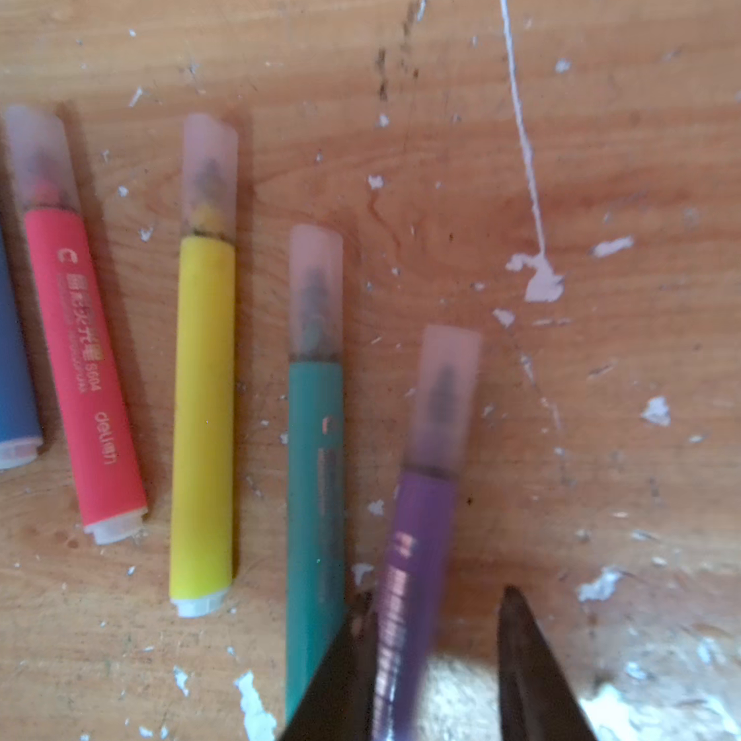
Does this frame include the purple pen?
yes
